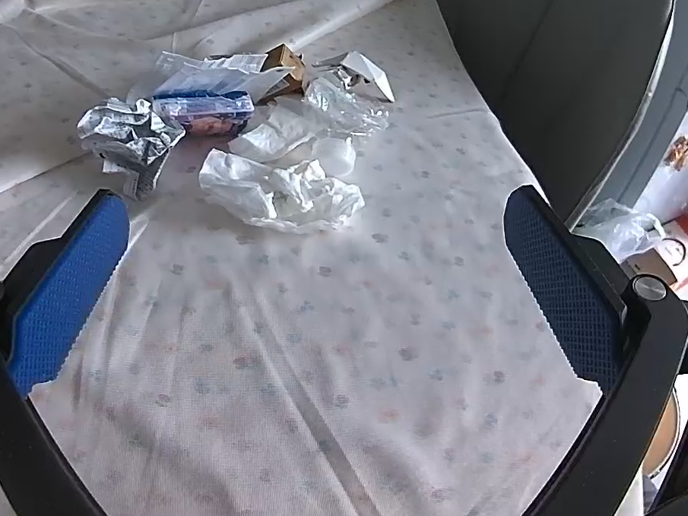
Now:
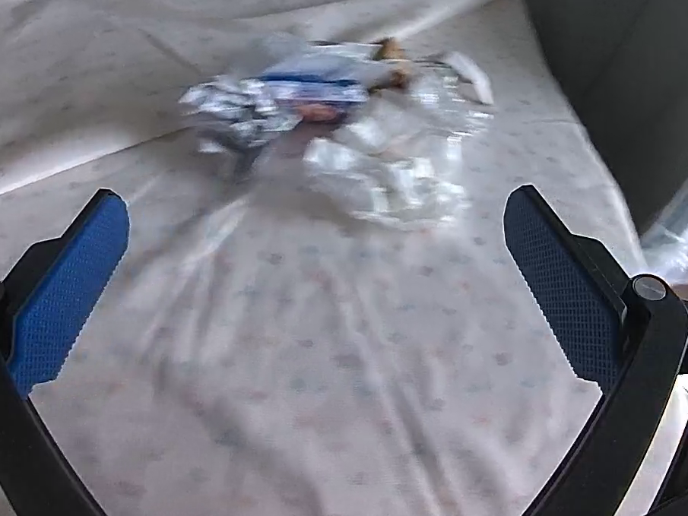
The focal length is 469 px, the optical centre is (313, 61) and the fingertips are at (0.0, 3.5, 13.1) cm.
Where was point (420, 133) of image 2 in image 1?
[316, 136]
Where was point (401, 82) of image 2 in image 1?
[298, 88]
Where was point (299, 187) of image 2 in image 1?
[198, 199]
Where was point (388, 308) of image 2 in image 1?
[288, 310]
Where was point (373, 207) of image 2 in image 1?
[268, 213]
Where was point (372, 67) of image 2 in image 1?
[260, 76]
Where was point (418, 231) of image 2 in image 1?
[315, 233]
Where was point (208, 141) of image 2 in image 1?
[108, 161]
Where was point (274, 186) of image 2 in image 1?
[174, 200]
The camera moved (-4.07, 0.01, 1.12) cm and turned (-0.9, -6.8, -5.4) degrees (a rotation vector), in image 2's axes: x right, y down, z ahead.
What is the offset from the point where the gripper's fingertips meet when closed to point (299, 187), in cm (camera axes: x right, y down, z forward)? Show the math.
Same point in image 1: (198, 199)
Lens distortion: too large to triangulate
Depth by eye ~ 30.4 cm
Right of the camera ~ -0.9 cm
Down from the camera ~ 8.4 cm
Offset = (right, down, depth) - fingertips = (-0.9, 8.4, 30.4) - (0.0, 3.5, 13.1) = (-0.9, 4.9, 17.3) cm
Would the fingertips close on that exact spot? no
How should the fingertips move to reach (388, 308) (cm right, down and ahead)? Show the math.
Same point in image 1: (288, 310)
Lens distortion: too large to triangulate
Depth by eye ~ 23.0 cm
Right of the camera ~ 4.2 cm
Down from the camera ~ 13.7 cm
Offset = (right, down, depth) - fingertips = (4.2, 13.7, 23.0) - (0.0, 3.5, 13.1) = (4.2, 10.2, 9.9) cm
Would the fingertips close on that exact spot? no
